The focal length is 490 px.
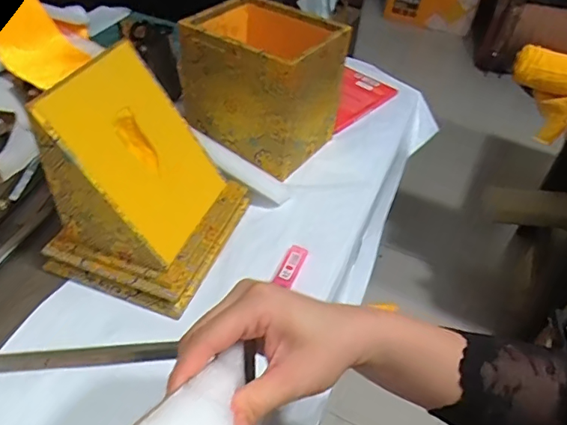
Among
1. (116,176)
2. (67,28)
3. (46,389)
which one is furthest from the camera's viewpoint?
(67,28)

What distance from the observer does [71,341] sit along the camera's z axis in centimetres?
48.7

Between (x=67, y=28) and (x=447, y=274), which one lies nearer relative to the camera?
(x=67, y=28)

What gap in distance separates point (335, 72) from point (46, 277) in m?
0.442

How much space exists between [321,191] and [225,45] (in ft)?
0.739

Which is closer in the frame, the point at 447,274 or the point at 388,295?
the point at 388,295

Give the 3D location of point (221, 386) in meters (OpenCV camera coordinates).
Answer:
(-0.035, 0.097, 0.275)

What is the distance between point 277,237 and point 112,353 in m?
0.249

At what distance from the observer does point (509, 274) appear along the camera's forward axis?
1.534 m

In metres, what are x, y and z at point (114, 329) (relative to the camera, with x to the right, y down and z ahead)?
(-0.172, 0.119, 0.500)

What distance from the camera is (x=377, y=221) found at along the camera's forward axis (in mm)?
729

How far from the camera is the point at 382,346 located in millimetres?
335

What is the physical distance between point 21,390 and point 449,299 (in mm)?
1324

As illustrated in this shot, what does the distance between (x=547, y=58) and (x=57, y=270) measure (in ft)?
2.838

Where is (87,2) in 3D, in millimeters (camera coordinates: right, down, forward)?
(-566, -606, 1405)

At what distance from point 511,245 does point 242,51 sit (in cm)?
120.5

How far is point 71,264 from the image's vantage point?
52.9 centimetres

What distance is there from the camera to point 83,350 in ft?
1.579

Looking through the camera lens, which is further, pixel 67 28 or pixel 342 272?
pixel 67 28

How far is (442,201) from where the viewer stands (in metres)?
1.684

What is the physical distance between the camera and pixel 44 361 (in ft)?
1.540

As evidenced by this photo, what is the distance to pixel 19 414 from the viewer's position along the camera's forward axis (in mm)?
429

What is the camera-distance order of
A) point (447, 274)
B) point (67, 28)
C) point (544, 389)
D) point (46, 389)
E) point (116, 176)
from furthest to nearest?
point (447, 274) > point (67, 28) > point (116, 176) > point (46, 389) > point (544, 389)
